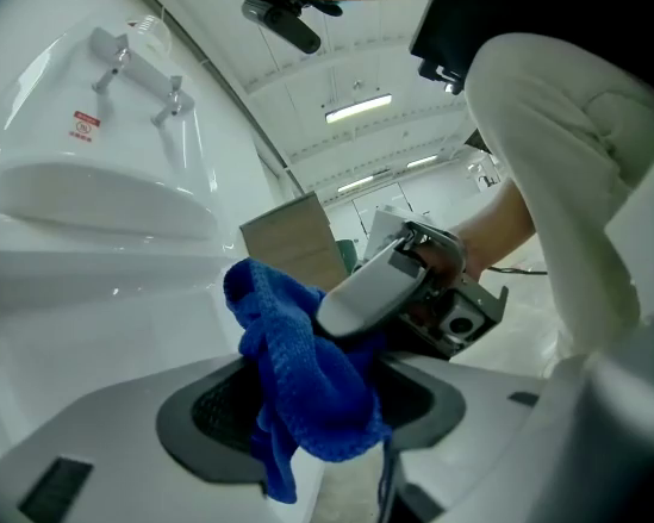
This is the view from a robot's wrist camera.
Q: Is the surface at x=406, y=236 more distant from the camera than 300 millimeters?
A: No
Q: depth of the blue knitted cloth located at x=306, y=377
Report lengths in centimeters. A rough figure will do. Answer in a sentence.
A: From where the picture was taken, the blue knitted cloth located at x=306, y=377 is about 7 centimeters away.
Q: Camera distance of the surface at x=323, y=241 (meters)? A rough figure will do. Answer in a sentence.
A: Along the camera's viewing axis, the surface at x=323, y=241 is 0.89 meters out.
